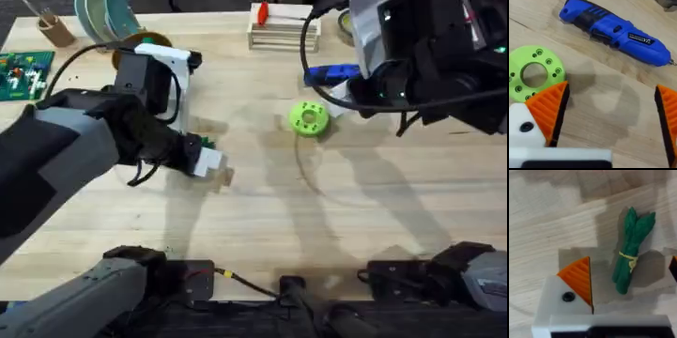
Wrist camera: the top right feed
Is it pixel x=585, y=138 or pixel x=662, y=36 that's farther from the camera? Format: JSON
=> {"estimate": "pixel x=662, y=36"}
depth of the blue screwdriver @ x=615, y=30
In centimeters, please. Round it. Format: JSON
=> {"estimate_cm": 29}
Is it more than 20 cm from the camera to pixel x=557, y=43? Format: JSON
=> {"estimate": true}
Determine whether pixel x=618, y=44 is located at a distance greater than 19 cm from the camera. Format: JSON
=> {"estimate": true}
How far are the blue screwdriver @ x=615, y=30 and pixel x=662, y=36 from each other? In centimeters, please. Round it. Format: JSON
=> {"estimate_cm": 13}
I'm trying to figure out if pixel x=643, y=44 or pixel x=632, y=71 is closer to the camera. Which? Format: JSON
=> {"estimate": "pixel x=643, y=44"}
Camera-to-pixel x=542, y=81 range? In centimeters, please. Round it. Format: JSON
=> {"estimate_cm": 29}
